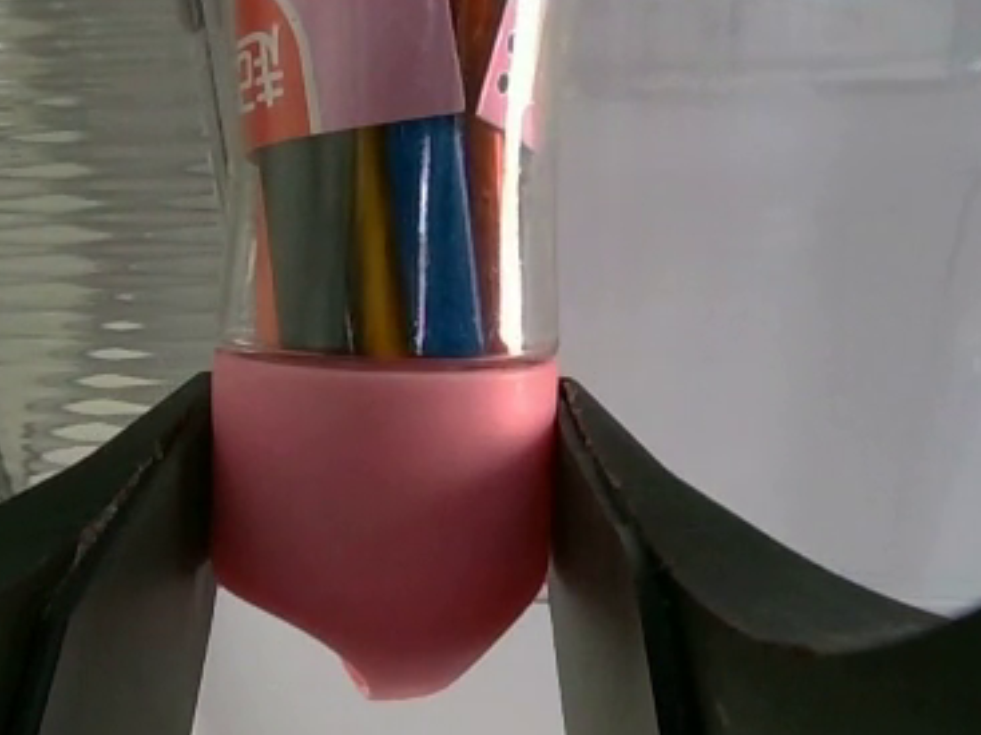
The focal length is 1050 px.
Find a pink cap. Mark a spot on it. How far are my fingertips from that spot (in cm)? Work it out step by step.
Where the fingertips would meet: at (384, 397), depth ≈ 14.9 cm
Pink cap: at (383, 490), depth ≈ 11.1 cm
Ahead = object depth - fingertip depth = 11.1 - 14.9 = -3.8 cm
Right of the fingertips ≈ 0.2 cm
Down from the fingertips ≈ 0.6 cm
Distance = √(ahead² + right² + down²) = √((-3.8)² + 0.2² + 0.6²) = 3.9 cm
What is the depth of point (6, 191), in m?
0.147
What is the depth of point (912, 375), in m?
0.412
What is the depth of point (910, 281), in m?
0.374
